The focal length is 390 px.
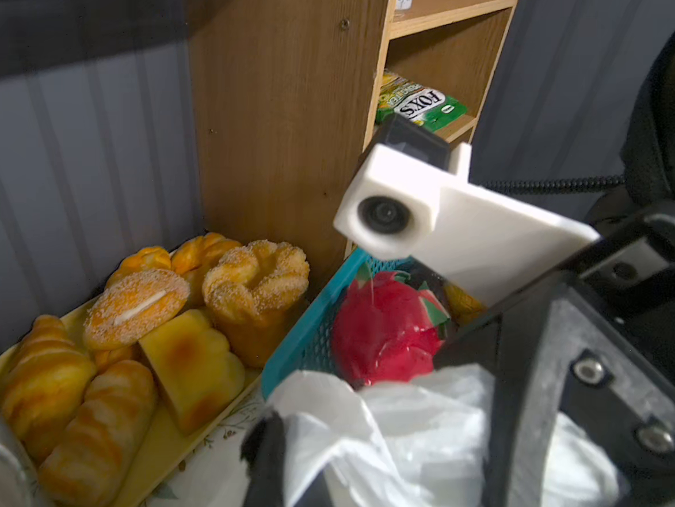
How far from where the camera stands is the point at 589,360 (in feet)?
0.410

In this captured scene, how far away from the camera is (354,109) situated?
0.334 metres

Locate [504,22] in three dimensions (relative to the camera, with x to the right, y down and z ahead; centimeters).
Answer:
(21.2, -28.0, 51.1)

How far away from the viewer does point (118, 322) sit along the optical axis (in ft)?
1.167

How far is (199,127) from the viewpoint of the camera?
0.480 m

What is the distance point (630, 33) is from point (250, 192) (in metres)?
0.529

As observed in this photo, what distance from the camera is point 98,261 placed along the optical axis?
0.435m

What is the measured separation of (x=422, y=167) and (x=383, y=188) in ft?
0.056

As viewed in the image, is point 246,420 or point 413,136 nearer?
point 413,136

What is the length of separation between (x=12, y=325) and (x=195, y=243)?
21.9 centimetres

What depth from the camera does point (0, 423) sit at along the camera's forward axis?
1.120 ft

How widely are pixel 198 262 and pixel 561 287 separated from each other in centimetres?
44.2

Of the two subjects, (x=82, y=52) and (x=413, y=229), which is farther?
(x=82, y=52)

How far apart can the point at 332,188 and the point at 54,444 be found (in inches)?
12.85

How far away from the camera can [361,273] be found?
35.6 centimetres

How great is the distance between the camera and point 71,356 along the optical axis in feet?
1.154

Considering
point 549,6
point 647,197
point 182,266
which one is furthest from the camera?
point 549,6

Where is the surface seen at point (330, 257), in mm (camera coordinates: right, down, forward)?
(-11, 3, 437)

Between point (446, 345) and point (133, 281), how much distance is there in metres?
0.322

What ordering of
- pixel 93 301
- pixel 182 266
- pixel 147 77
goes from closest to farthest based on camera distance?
pixel 147 77, pixel 93 301, pixel 182 266

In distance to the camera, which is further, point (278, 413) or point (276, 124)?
point (276, 124)

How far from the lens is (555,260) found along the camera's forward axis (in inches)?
6.01

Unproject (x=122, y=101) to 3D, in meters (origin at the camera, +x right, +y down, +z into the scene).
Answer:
(-0.234, -0.154, 0.381)
